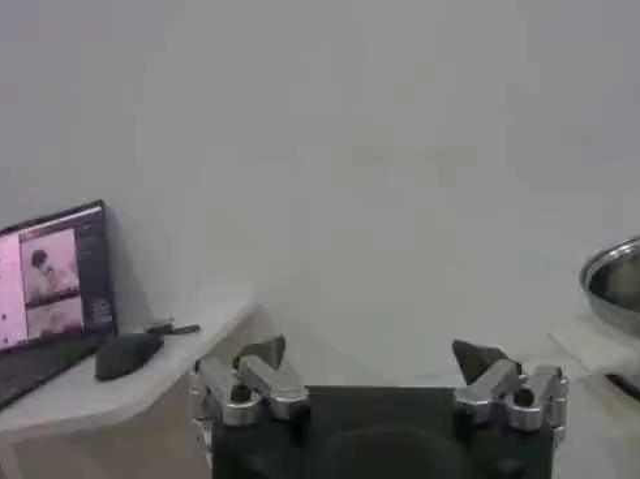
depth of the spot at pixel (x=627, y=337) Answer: 30.4 centimeters
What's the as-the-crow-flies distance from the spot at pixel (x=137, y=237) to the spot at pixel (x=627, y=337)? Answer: 79.6 centimeters
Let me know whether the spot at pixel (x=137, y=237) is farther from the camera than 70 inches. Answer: no
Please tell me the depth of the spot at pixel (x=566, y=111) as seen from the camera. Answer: 61.1 centimeters
